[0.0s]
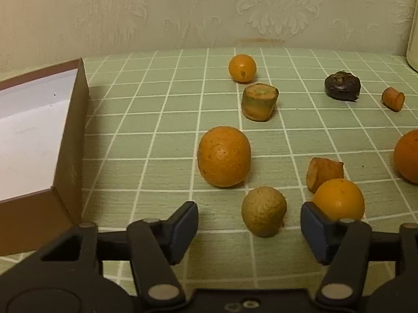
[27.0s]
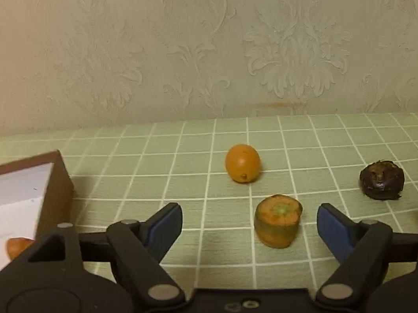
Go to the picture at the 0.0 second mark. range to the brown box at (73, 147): 18.5 cm.
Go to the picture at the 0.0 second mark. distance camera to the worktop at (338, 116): 27.9 cm.
